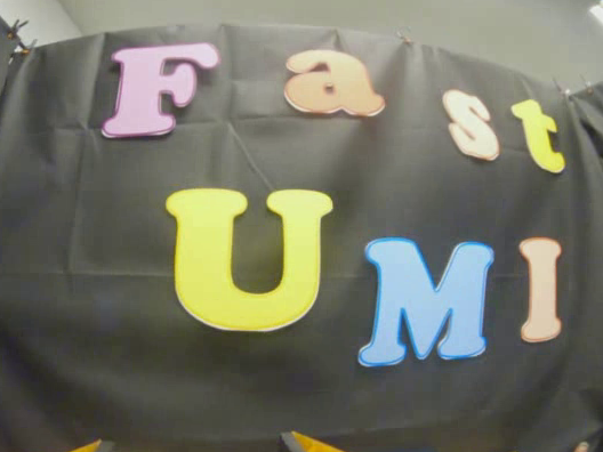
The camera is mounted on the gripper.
Input: How far away from the viewer does the point at 211,301 sit in centimetres? A rough figure will do. Don't use digits.
Output: Seventy-one centimetres
Input: How far away from the viewer does the point at 279,214 sit in centimetres? A rough figure will do. Don't use digits.
Output: Seventy-eight centimetres
Input: How far away from the viewer does the point at 185,69 sit in centimetres? A rough figure will do. Don't use digits.
Output: Eighty-four centimetres
Input: How far away from the viewer does the point at 78,146 sit in centimetres? A rough figure will do. Don't use digits.
Output: Seventy-four centimetres
Input: How far away from the viewer does the point at 171,5 sit in centimetres? A rough figure will do. Don't use digits.
Output: One hundred eighty-two centimetres
Input: How far away from the viewer does the point at 17,172 sit in centimetres? A rough figure will do. Don't use digits.
Output: Sixty-seven centimetres
Input: how far away is the point at 279,214 from the point at 78,146
(Unit: centimetres) A rough figure will do. Don't use digits.
Output: Fifty-one centimetres
Input: What is the depth value of the point at 408,34 in centimetres? A rough figure will do. Don't use digits.
Output: Ninety-two centimetres
